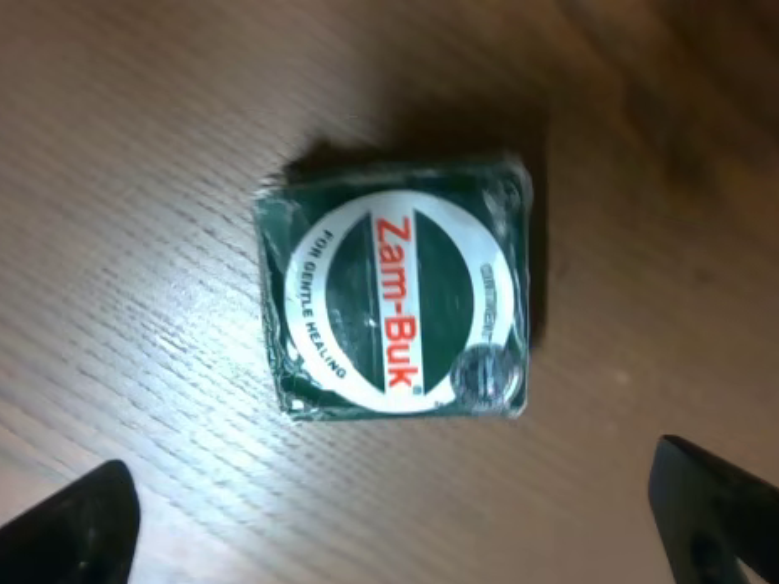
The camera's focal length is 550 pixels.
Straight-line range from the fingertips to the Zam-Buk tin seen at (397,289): 0.048 m.
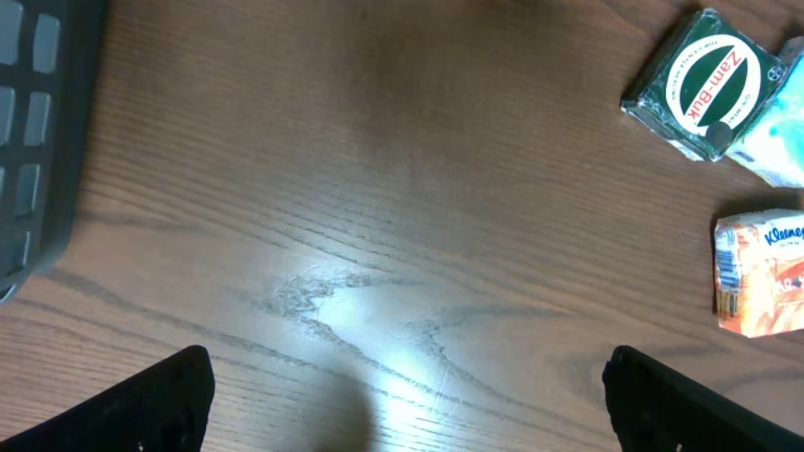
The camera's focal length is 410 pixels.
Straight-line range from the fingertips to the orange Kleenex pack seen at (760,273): 0.267 m.
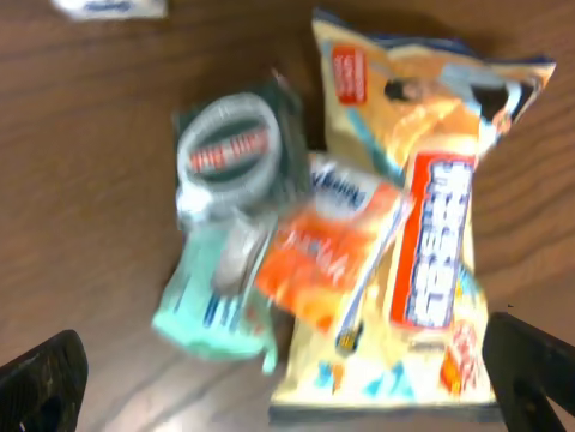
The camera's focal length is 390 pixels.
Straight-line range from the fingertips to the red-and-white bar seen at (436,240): 0.110 m.
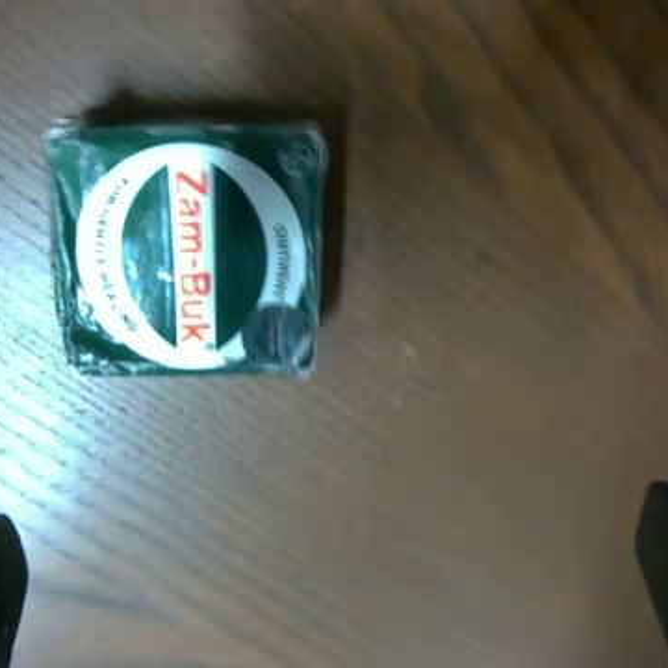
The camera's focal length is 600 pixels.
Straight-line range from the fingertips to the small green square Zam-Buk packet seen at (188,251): 0.076 m.
